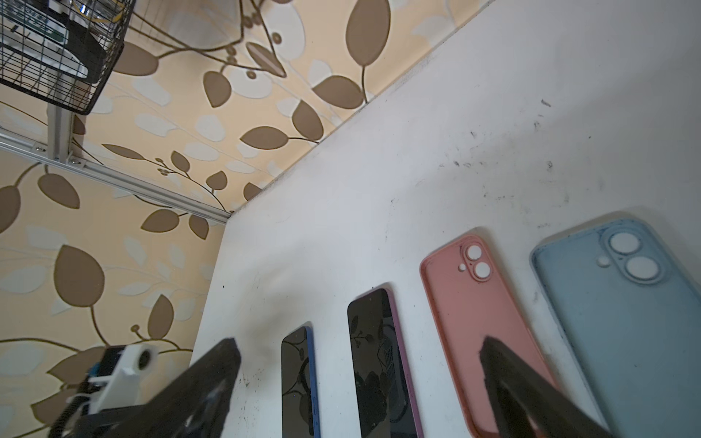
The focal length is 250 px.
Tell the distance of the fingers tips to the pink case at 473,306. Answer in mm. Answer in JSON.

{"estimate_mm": 173}

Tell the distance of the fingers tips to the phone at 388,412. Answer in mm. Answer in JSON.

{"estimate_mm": 205}

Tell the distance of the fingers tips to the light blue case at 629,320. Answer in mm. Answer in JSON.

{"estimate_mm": 192}

